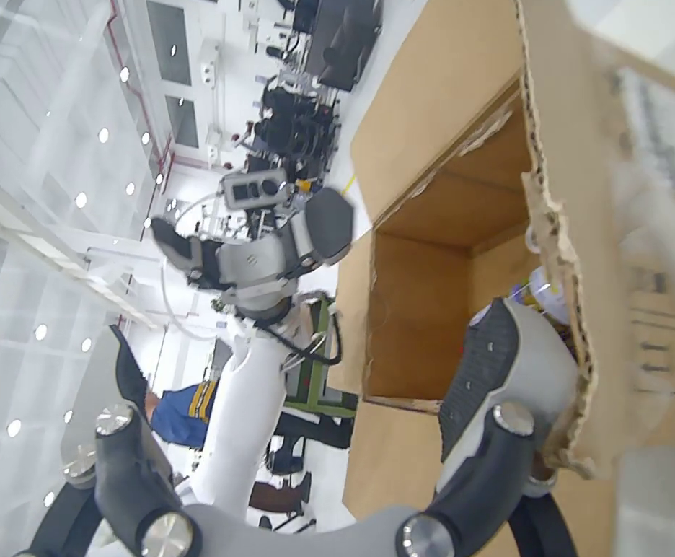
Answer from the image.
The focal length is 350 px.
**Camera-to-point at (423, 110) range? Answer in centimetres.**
33.2 centimetres

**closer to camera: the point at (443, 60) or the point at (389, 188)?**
the point at (443, 60)

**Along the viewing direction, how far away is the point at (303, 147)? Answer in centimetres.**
449.2 centimetres

